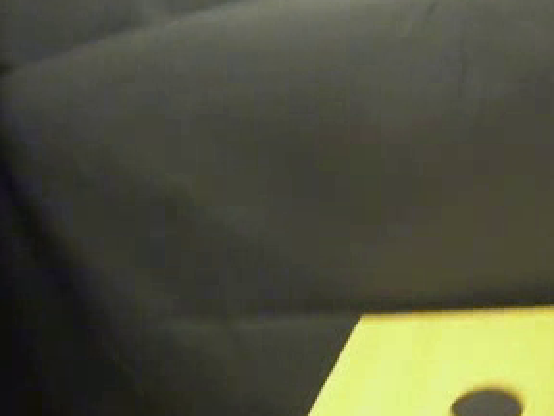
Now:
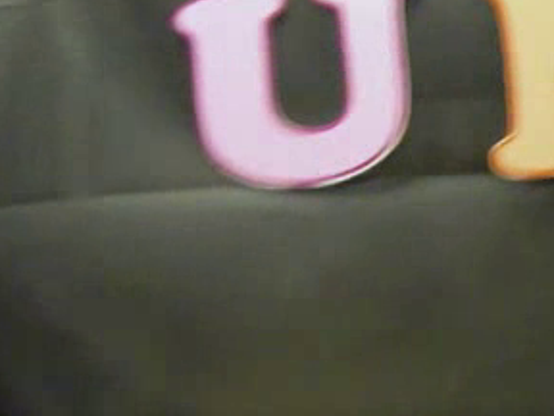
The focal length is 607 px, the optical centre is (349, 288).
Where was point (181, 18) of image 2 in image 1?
out of view
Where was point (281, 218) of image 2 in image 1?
[452, 11]
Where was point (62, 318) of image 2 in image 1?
[161, 181]
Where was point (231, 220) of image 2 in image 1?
[380, 20]
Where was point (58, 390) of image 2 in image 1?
[169, 274]
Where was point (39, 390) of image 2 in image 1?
[144, 277]
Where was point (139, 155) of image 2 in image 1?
out of view
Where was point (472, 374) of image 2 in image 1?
out of view
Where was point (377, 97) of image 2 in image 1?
out of view
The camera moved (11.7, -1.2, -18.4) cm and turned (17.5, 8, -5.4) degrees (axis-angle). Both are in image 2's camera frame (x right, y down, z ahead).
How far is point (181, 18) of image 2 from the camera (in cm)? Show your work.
Match in image 1: out of view, so can't triangulate
Depth by eye ≈ 67.4 cm
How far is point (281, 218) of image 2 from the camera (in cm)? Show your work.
Match in image 1: (452, 11)
Lens distortion: too large to triangulate
Depth by eye ≈ 68.5 cm
